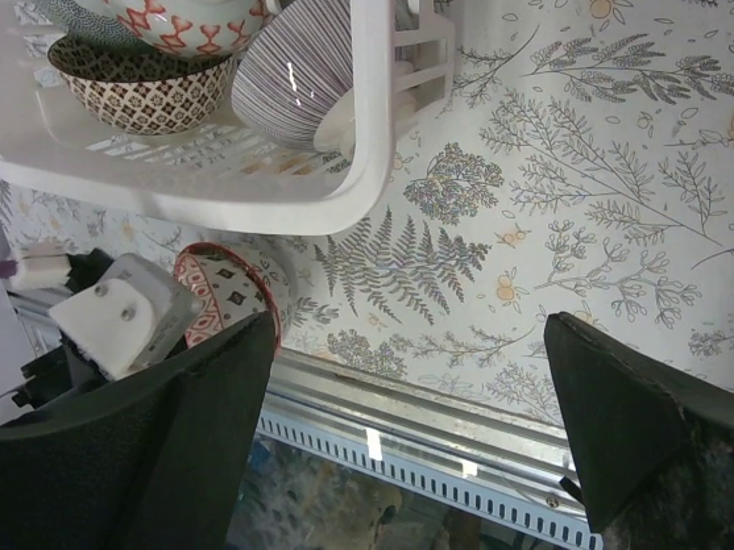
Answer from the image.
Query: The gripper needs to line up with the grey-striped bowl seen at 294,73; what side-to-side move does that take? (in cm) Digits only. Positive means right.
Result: -5.5
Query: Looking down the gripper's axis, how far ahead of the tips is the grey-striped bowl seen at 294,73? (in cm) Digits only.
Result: 13.6
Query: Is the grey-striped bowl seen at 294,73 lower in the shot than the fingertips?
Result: no
